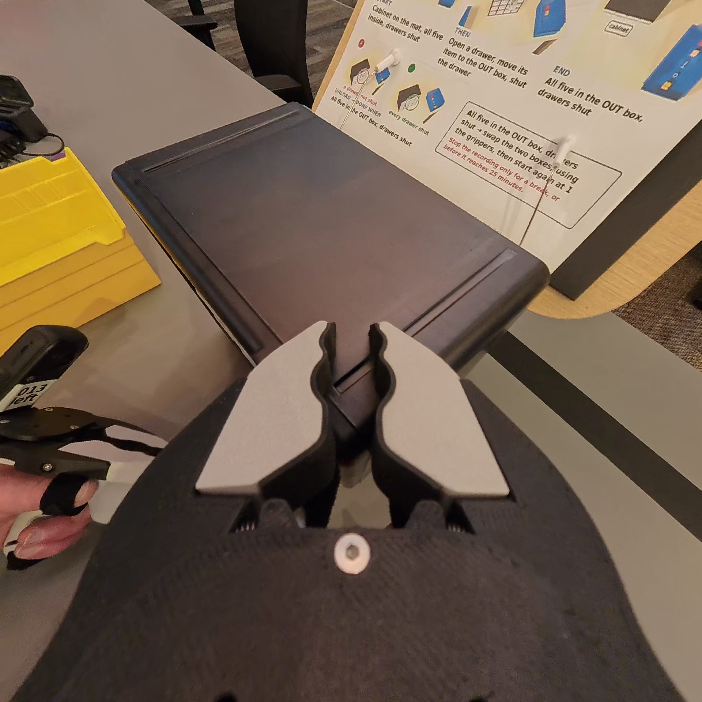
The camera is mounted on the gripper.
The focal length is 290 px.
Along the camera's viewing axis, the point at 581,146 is 200 millimetres out.
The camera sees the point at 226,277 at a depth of 161 millimetres.
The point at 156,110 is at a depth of 675 millimetres.
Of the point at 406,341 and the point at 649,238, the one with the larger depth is the point at 649,238.
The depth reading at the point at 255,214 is 184 millimetres.
